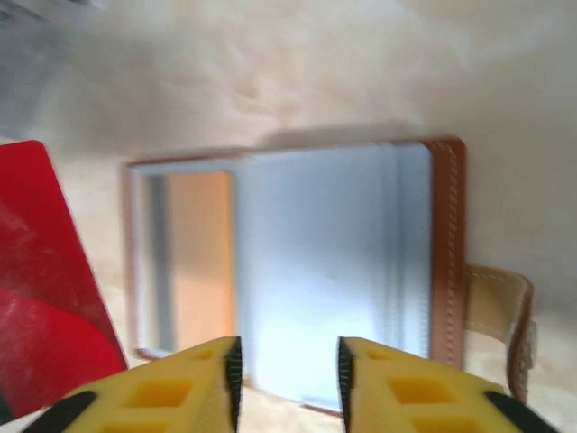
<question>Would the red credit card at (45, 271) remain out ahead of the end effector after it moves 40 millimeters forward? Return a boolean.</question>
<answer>False</answer>
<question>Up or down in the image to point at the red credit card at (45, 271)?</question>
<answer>up</answer>
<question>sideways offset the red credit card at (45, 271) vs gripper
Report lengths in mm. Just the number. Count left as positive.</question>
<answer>75</answer>
